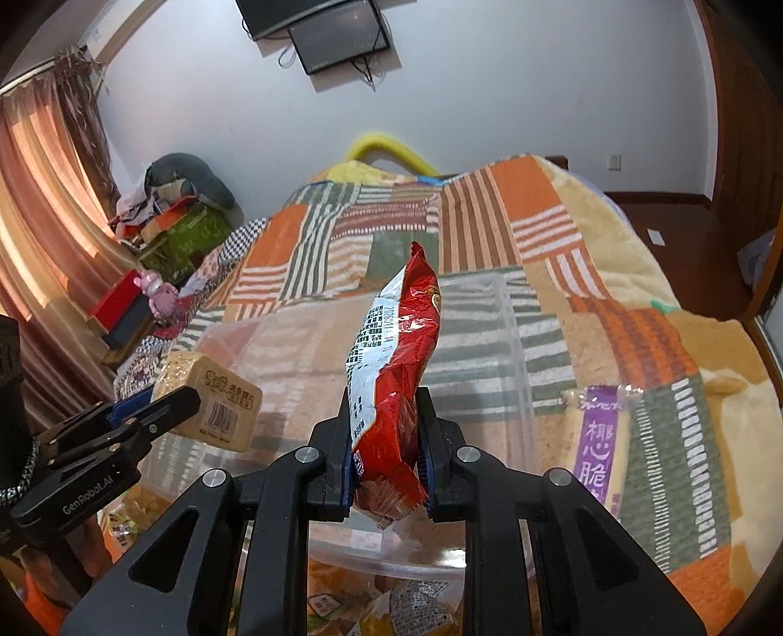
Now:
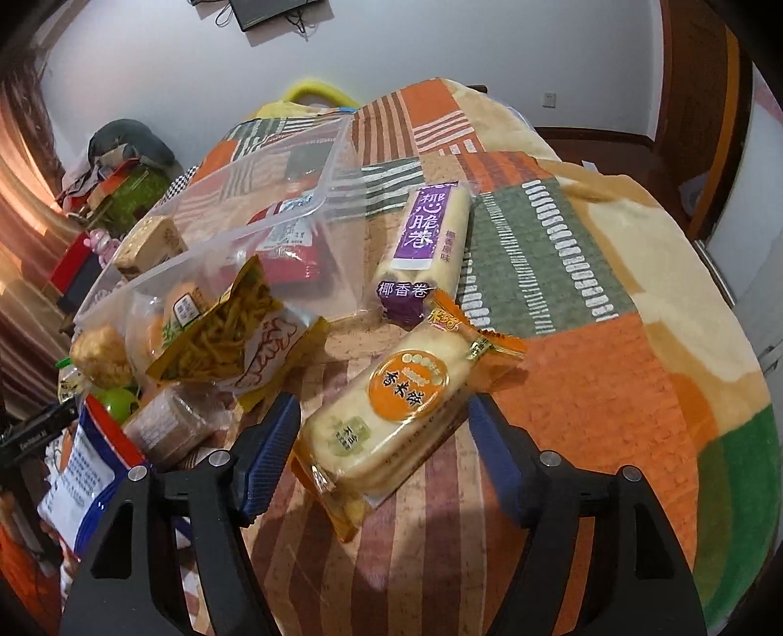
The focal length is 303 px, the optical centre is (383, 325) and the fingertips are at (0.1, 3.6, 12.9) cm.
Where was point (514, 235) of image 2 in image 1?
[659, 462]
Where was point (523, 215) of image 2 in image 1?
[670, 432]
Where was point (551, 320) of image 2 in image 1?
[669, 561]
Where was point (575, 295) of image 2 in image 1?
[693, 532]
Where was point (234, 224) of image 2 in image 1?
[321, 364]
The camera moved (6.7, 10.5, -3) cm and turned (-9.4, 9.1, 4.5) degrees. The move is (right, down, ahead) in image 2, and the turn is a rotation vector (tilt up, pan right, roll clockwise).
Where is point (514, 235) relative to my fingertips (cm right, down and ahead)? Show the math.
Same point in image 1: (659, 462)
Lens distortion: too large to triangulate
Depth ≈ 17.4 cm
Right of the camera ≈ 8.3 cm
Down from the camera ≈ -5.7 cm
Offset = (right, down, depth) - fingertips = (8.3, -5.7, 17.4) - (0.1, 3.6, 12.9) = (8.2, -9.3, 4.5) cm
Would closing now pinch that exact spot? no
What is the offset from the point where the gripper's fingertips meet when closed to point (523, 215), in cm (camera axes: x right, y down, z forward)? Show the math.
Same point in image 1: (670, 432)
Lens distortion: too large to triangulate
Depth ≈ 17.9 cm
Right of the camera ≈ 9.5 cm
Down from the camera ≈ -7.4 cm
Offset = (right, down, depth) - fingertips = (9.5, -7.4, 17.9) - (0.1, 3.6, 12.9) = (9.4, -11.0, 5.0) cm
Would closing now pinch that exact spot? no
